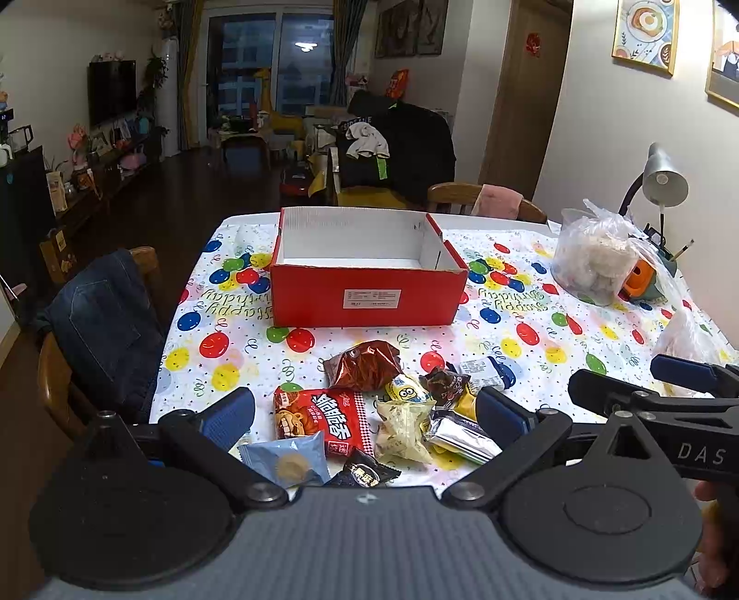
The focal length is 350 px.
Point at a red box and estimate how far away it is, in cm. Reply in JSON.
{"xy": [368, 300], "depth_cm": 49.5}
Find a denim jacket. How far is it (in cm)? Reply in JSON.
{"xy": [99, 323], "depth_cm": 48.5}
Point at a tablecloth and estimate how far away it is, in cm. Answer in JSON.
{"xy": [522, 323], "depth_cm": 57.5}
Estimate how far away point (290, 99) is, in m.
4.238
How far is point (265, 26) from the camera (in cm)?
348.2
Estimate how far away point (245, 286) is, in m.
0.574
